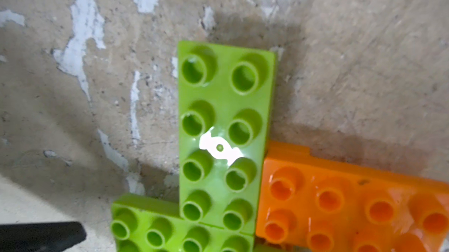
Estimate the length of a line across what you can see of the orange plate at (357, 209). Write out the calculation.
Real size ≈ 6.0 cm
Opposite edges: (261, 189), (447, 232)
Size in pixels = √((447 - 261)² + (232 - 189)²) = 191 px
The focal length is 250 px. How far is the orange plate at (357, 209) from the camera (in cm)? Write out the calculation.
Distance = focal length · real size / size in pixels = 250 · 6.0 / 191 = 7.9 cm
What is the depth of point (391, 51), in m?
0.085
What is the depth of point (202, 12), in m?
0.093
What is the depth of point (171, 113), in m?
0.109
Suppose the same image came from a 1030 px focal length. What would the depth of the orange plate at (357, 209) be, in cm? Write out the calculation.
Distance = focal length · real size / size in pixels = 1030 · 6.0 / 191 = 32.4 cm
